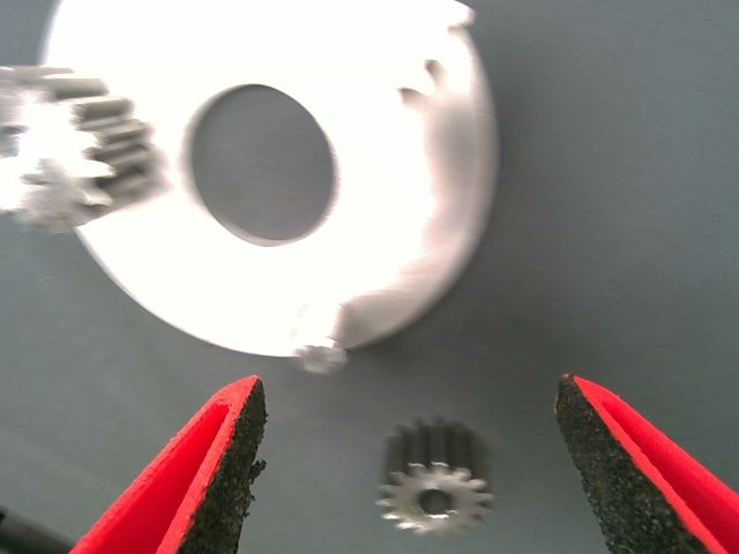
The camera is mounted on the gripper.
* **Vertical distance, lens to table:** 0.14 m
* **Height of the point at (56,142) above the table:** 0.04 m
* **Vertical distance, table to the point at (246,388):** 0.07 m
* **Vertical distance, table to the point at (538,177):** 0.00 m
